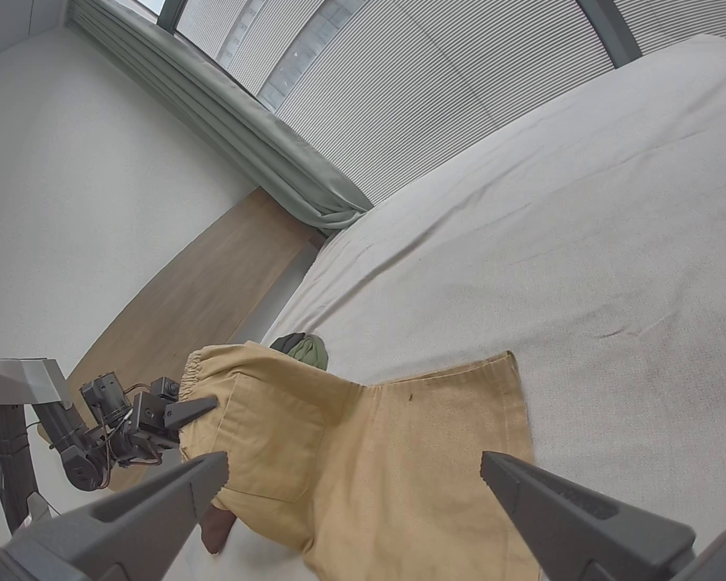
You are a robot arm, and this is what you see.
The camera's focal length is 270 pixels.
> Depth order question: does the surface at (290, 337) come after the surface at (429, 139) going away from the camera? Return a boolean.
False
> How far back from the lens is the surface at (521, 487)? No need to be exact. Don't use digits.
Sixty-one millimetres
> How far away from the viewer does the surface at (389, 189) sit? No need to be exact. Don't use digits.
One thousand three hundred thirty-five millimetres
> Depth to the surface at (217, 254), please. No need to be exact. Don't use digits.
One thousand one hundred three millimetres
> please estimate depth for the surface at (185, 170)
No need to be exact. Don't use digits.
One thousand one hundred forty-two millimetres
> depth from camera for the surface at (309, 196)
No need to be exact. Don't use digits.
One thousand three hundred twenty-five millimetres
